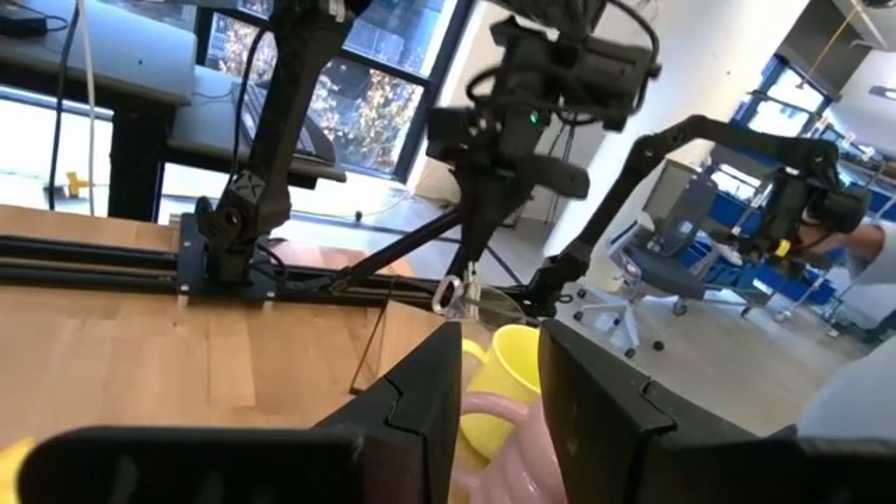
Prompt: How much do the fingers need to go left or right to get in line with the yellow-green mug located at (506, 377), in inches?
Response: 1.1 right

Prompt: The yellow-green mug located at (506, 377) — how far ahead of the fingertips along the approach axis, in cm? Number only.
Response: 18.5

